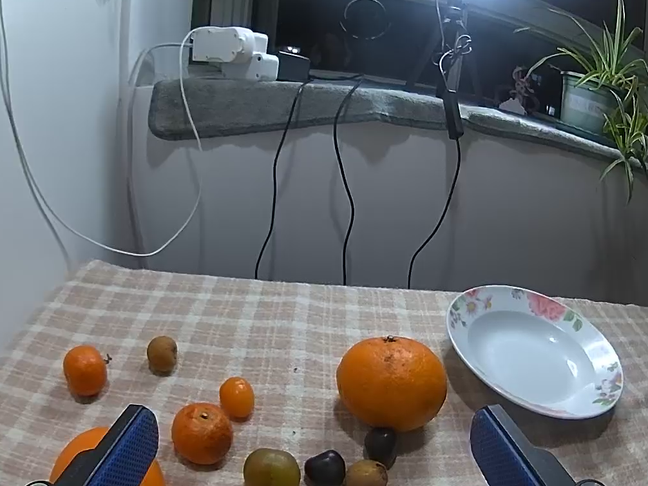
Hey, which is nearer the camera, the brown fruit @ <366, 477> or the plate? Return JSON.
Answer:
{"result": "brown fruit"}
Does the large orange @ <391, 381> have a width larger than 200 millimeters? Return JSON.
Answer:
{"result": false}
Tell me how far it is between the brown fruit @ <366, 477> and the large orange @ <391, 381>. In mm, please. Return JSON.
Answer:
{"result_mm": 58}
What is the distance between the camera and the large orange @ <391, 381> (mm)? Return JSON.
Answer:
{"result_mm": 225}
